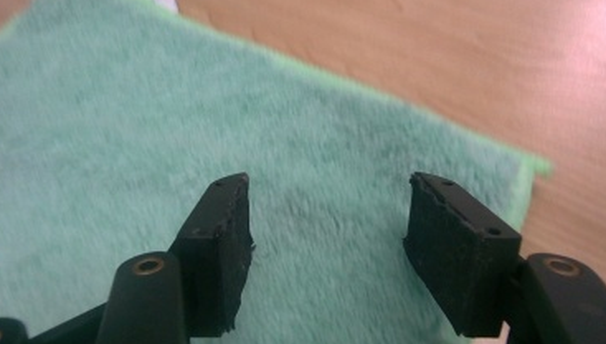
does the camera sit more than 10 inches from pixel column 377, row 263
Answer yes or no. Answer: No.
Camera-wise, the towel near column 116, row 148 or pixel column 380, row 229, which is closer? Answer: Pixel column 380, row 229.
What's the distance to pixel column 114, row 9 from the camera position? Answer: 7.8 inches.
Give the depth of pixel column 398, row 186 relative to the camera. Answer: 4.3 inches.
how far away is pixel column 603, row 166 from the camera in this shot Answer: 4.9 inches.
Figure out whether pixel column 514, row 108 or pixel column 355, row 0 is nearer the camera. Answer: Pixel column 514, row 108.
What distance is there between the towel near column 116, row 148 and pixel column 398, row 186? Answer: 4.4 inches.
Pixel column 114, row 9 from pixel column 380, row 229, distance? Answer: 7.5 inches.
